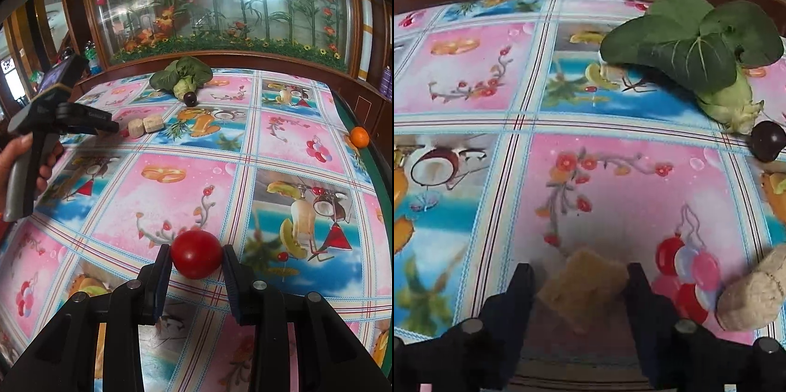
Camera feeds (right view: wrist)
Taking depth into account, the leafy green vegetable near (693, 54) and the fruit-print tablecloth near (619, 203) are 0.11 metres apart.
Taking depth into account, the spot at (758, 223) and the tan cube near (582, 287) are 0.11 metres apart.
Taking depth into account, the spot at (544, 254) and the dark plum near (768, 147) are 0.16 metres apart.
Taking depth into account, the spot at (646, 321) and the spot at (769, 4) are 1.21 metres apart.
Taking depth into account, the spot at (466, 81) and the spot at (783, 170) are 0.26 metres apart.
In this image, the depth of the dark plum near (768, 147) is roughly 0.16 metres.
